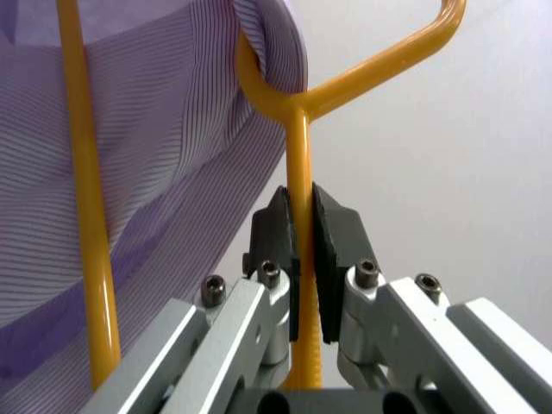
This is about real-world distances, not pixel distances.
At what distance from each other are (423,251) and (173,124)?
2.018ft

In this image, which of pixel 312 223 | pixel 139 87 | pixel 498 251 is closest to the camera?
pixel 312 223

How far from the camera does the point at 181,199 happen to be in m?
0.156

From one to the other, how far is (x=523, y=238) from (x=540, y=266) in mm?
52

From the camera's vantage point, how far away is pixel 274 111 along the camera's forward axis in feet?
0.420

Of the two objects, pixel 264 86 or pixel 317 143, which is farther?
pixel 317 143

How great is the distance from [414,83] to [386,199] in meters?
0.262

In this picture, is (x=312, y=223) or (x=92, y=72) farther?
(x=92, y=72)

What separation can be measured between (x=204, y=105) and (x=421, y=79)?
0.747m

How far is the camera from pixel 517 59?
64.7 centimetres

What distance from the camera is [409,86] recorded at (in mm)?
721

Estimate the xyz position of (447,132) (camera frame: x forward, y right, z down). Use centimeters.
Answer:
(68.3, 42.8, -14.1)

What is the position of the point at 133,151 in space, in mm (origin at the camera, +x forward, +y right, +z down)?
(144, -73, -22)

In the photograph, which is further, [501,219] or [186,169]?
[501,219]

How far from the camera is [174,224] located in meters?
0.158

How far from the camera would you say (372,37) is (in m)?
0.765

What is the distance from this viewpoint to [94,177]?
0.442 ft

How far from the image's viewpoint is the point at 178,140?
14.1cm

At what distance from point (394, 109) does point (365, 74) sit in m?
0.655

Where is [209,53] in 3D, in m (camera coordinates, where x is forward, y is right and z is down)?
(0.150, -0.035, -0.063)

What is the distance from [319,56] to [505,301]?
609 mm

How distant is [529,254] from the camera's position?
0.602 meters

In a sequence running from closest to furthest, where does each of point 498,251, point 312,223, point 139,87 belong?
point 312,223
point 139,87
point 498,251
